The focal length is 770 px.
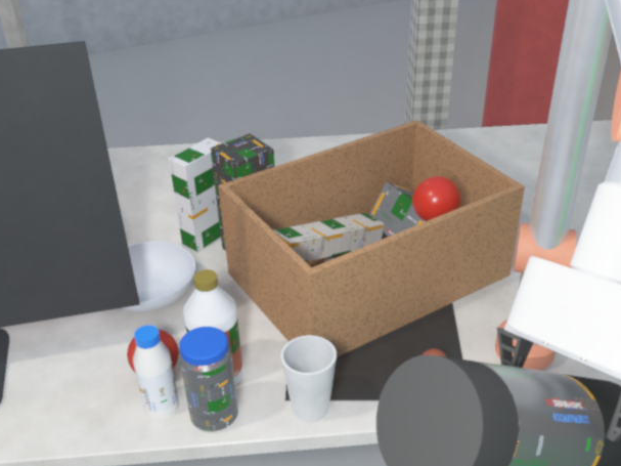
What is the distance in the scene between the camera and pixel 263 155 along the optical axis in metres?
1.200

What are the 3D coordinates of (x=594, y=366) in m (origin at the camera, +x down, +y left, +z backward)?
(0.100, -0.214, -0.571)

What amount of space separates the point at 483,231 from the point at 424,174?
0.231m

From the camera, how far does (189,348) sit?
0.935 m

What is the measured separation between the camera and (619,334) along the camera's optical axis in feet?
1.774

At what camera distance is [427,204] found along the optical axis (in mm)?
1153

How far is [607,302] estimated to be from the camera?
21.73 inches

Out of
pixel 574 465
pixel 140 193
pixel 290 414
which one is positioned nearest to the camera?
pixel 574 465

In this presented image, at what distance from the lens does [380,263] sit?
1.053 metres

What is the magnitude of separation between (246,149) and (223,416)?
42.9 cm

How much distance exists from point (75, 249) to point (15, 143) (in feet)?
0.540

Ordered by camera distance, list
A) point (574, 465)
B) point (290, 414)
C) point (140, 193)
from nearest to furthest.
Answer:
point (574, 465)
point (290, 414)
point (140, 193)

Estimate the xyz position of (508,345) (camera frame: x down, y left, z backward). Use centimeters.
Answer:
(9.3, -16.5, -63.4)

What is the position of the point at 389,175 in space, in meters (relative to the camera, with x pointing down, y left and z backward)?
(-0.100, -0.138, -1.344)

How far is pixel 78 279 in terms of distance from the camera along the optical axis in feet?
3.421

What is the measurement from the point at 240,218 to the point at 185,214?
188 millimetres

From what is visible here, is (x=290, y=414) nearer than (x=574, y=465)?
No

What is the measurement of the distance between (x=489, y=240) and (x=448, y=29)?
4.060ft

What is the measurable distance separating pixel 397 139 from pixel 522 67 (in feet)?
5.190

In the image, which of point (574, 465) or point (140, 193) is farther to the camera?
point (140, 193)

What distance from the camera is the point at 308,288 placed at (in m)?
1.004

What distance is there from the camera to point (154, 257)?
1276mm

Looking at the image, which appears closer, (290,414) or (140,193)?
(290,414)
